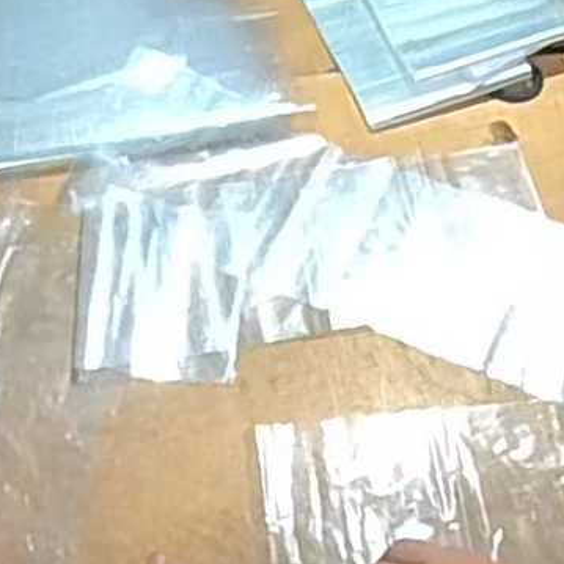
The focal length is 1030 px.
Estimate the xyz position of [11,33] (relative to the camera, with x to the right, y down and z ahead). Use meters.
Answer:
(-0.168, -0.155, 0.655)

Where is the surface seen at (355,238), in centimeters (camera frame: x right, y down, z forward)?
(4.4, -2.6, 60.4)

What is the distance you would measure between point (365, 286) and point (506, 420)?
11.1cm

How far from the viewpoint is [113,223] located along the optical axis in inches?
23.59

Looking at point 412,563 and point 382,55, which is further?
point 382,55

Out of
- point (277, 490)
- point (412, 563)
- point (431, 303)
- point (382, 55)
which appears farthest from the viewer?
point (382, 55)

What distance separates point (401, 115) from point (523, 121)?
0.078 m

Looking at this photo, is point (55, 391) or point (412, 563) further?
point (55, 391)

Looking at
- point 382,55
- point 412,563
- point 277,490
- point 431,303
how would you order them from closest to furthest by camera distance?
point 412,563
point 277,490
point 431,303
point 382,55

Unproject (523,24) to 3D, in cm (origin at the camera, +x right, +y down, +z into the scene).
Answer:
(15.9, -16.9, 67.1)

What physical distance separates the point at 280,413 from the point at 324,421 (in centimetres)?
2.4

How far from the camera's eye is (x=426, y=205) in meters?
0.617

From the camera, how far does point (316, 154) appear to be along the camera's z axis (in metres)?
0.640

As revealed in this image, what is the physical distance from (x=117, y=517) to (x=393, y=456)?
0.144 m

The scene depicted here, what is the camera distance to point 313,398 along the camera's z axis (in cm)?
55.1

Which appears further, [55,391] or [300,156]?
[300,156]

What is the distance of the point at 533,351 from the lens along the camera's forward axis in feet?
1.858

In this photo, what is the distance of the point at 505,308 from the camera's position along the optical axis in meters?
0.581

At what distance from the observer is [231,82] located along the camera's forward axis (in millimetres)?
644

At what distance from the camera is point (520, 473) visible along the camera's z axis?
0.528m

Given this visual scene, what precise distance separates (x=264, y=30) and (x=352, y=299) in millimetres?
208

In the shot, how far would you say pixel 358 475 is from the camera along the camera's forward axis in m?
0.531

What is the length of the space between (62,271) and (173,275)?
6.3 centimetres
